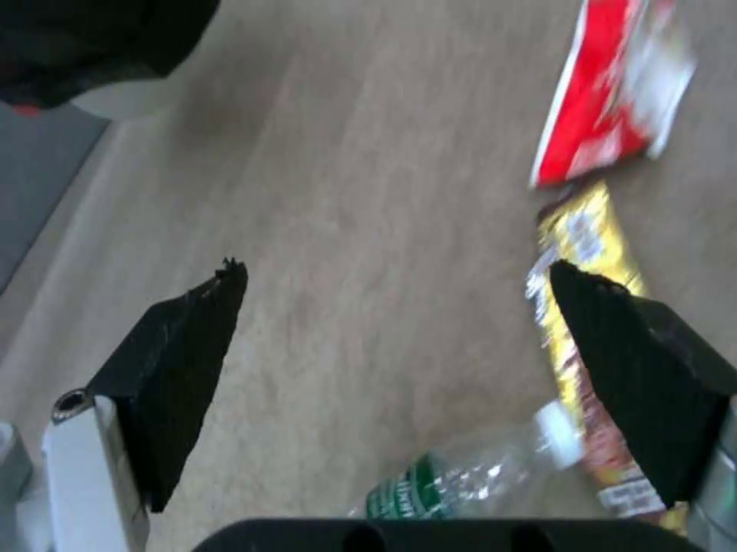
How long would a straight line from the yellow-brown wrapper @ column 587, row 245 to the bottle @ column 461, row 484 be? about 16.6 centimetres
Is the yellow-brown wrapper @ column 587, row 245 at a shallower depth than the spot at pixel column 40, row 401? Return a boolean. true
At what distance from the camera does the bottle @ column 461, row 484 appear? about 24.4 centimetres
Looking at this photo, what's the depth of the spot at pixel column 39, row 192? about 65.8 centimetres
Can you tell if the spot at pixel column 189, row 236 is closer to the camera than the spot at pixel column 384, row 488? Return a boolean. false
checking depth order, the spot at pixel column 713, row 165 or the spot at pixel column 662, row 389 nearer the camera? the spot at pixel column 662, row 389
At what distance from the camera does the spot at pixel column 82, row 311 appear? about 55.7 centimetres
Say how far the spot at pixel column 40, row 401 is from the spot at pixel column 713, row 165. about 80.0 centimetres
